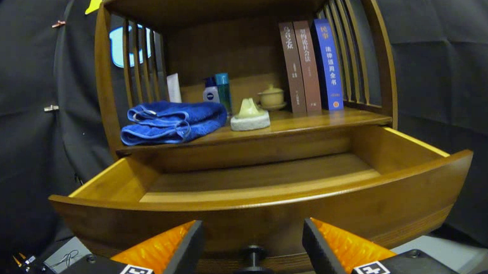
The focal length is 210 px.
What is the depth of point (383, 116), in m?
0.327
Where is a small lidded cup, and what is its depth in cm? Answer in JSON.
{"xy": [272, 96], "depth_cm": 54.7}
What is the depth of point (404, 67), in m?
0.682
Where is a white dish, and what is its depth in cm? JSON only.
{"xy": [250, 117], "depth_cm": 36.3}
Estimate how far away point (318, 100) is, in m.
0.485
